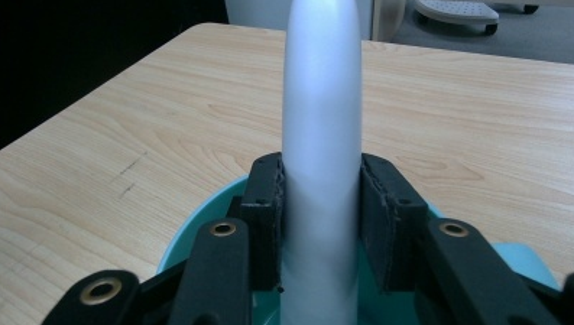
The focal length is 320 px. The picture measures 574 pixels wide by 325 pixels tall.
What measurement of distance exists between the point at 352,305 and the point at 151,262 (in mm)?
157

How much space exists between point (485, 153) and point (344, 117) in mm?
202

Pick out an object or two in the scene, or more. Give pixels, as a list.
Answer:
- round teal cup (203, 220)

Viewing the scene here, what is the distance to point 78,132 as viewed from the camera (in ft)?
1.050

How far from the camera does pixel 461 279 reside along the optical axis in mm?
54

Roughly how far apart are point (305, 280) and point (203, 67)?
347mm

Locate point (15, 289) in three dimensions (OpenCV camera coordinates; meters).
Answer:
(-0.174, 0.082, 0.205)

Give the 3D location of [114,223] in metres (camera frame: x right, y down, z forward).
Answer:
(-0.126, 0.045, 0.233)

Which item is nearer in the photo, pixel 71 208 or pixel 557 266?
pixel 557 266

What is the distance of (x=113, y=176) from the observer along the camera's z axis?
26.8cm

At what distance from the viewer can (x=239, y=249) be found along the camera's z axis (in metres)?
0.064

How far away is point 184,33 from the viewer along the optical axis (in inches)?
18.16

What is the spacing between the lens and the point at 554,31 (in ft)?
4.829

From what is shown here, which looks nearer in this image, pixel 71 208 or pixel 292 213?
pixel 292 213

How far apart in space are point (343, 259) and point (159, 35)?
1.286 m

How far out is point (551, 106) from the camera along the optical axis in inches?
10.50

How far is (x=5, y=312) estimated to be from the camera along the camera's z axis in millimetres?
195

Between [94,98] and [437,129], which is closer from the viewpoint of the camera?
[437,129]
